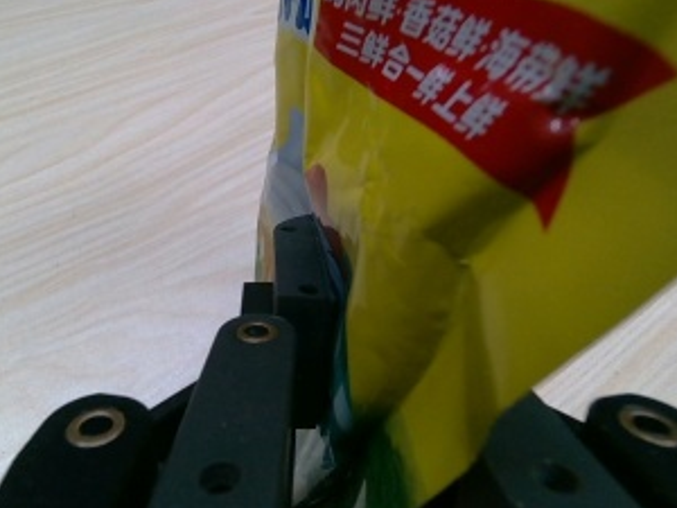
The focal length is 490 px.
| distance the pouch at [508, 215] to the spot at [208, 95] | 25.3 cm |
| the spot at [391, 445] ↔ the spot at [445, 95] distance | 4.7 cm |
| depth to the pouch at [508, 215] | 4.9 cm |
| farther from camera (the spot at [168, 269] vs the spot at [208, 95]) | The spot at [208, 95] |
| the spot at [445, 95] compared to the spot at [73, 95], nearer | The spot at [445, 95] |
